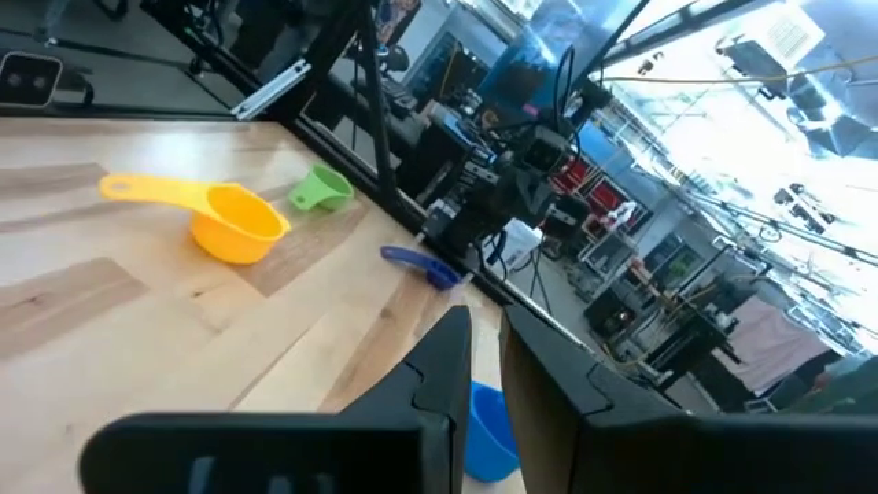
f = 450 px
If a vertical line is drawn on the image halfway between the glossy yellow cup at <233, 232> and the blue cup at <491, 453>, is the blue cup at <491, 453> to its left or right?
right
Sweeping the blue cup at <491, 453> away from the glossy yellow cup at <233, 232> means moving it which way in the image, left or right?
right
